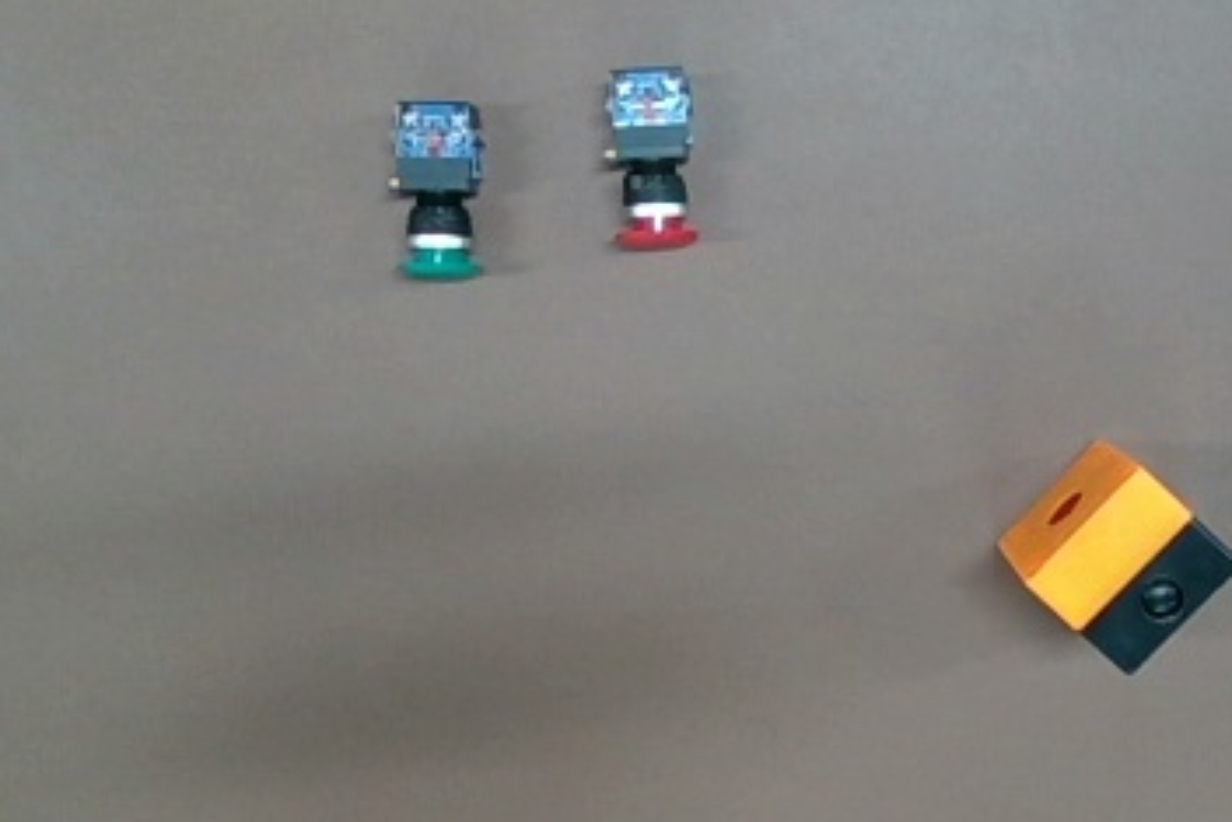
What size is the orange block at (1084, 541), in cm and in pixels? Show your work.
Physical span ≈ 7.3 cm
Endpoints: (1035, 593), (1151, 472)
Span in pixels = sqrt((1151 - 1035)^2 + (593 - 472)^2) = 168 px
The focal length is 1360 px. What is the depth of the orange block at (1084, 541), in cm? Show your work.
Depth = focal length * physical span / span in pixels = 1360 * 7.3 / 168 = 59.1 cm
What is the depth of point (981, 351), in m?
0.65
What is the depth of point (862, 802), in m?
0.70
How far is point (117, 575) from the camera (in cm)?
68.7
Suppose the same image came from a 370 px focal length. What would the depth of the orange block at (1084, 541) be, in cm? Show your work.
Depth = focal length * physical span / span in pixels = 370 * 7.3 / 168 = 16.1 cm
